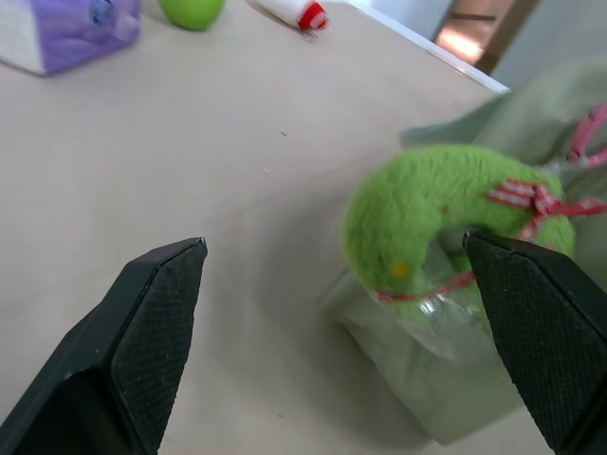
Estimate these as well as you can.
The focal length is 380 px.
Estimate the true distance between the green plush keychain at (446,223) and the surface at (555,345). No need to be exact. Write numbers in words.
=> Four centimetres
Report the depth value at the green plush keychain at (446,223). No need to be exact. Write numbers in words.
=> Ten centimetres
Tell me the distance from the viewpoint to the surface at (278,399). No need to be exact. Write numbers in words.
=> Seventeen centimetres
What distance is the surface at (555,345) from the camera at? No need to be exact. Write numbers in words.
=> Seven centimetres
nearer the camera? the surface at (262,432) or the surface at (271,151)
=> The surface at (262,432)
how far away is the surface at (330,377) from the camera in this shot
No need to be exact. Write numbers in words.
=> Eighteen centimetres
Report the depth value at the surface at (374,373). No need to be exact. Write numbers in words.
=> Nineteen centimetres
Camera-to-surface at (575,245) range? No need to be exact. Write numbers in words.
=> Eleven centimetres
